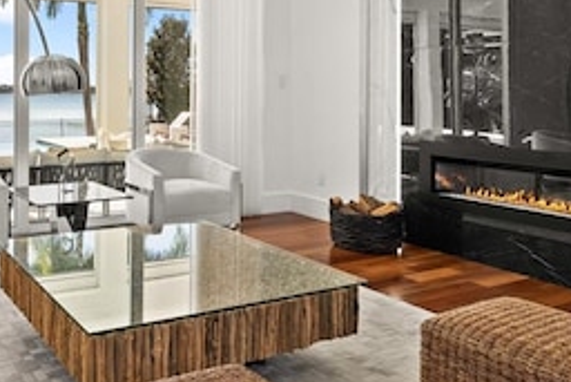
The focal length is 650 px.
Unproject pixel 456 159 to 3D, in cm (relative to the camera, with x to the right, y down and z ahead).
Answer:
(112, -25, 503)

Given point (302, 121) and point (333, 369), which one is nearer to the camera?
point (333, 369)

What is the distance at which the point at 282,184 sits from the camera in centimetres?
618

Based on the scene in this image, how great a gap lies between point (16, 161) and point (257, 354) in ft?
9.84

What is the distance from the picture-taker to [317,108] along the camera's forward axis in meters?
5.92

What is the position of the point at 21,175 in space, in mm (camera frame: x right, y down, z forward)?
(-2008, -92, 4744)

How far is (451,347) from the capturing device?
220 cm

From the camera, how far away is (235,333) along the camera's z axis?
2.46 meters

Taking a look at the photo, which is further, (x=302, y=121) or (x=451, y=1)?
(x=302, y=121)

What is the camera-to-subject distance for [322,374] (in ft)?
9.44

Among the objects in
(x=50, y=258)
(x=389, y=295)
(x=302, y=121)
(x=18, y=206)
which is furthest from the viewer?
(x=302, y=121)

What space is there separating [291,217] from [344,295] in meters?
3.17

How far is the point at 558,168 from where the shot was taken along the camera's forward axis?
4488mm

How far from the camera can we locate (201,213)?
180 inches

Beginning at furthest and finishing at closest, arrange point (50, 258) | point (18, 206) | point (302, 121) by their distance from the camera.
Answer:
point (302, 121), point (18, 206), point (50, 258)

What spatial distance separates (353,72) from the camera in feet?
18.3

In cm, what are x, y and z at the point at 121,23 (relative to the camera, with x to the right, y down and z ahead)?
(-135, -138, 521)

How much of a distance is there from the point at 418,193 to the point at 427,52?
1.02 meters

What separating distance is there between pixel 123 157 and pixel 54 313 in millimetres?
3120

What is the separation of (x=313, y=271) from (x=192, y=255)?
54 centimetres

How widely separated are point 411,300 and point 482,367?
1.79m

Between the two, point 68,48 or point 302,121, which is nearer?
point 68,48

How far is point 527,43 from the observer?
179 inches
